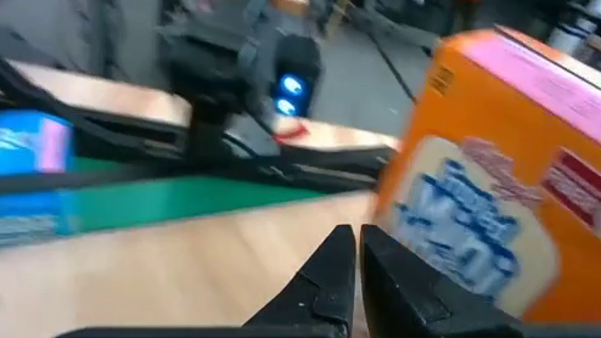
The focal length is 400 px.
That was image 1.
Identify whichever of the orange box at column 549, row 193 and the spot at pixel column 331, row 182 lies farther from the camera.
Probably the spot at pixel column 331, row 182.
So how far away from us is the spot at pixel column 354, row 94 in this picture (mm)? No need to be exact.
2896 millimetres.
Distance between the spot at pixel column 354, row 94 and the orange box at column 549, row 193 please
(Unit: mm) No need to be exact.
Around 2858 millimetres, point to point.
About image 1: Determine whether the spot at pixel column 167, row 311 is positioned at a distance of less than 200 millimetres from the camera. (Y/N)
Y
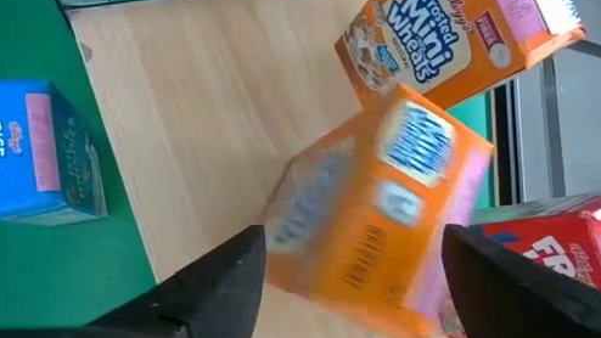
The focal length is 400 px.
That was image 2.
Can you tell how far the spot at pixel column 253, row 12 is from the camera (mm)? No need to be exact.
252 millimetres, roughly.
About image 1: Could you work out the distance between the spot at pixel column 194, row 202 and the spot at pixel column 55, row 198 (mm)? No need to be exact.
About 194 millimetres.
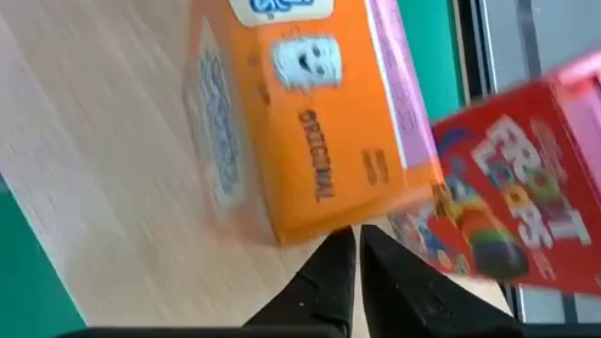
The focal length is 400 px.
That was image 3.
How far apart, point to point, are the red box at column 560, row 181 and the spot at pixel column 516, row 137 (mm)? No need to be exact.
Approximately 18 millimetres.
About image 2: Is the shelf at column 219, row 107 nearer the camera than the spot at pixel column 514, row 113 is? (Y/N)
Y
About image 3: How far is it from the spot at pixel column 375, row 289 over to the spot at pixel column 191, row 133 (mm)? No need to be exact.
Best guess: 135 millimetres.
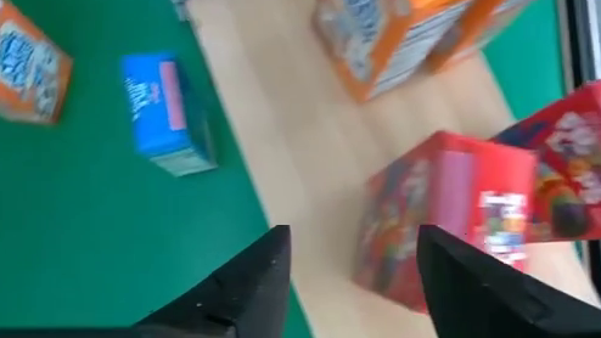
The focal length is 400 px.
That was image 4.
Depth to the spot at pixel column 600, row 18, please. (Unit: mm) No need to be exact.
I'd estimate 1454 millimetres.
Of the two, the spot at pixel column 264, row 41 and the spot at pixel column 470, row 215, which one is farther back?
The spot at pixel column 264, row 41 lies farther out.
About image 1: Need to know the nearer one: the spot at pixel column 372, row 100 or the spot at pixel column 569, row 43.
Closer: the spot at pixel column 372, row 100
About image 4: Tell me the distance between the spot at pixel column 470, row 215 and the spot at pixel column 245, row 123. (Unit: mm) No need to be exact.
Straight line: 175 millimetres.
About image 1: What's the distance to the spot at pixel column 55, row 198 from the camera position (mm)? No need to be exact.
Approximately 244 millimetres.
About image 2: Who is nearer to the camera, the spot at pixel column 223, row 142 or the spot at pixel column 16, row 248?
It's the spot at pixel column 223, row 142.
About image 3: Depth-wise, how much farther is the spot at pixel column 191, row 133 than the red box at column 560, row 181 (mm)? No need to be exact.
by 84 millimetres
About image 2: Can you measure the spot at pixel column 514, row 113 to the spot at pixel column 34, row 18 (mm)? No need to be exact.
Around 515 millimetres, point to point.
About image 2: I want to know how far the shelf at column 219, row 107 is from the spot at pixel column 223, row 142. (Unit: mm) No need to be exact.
My estimate is 21 millimetres.
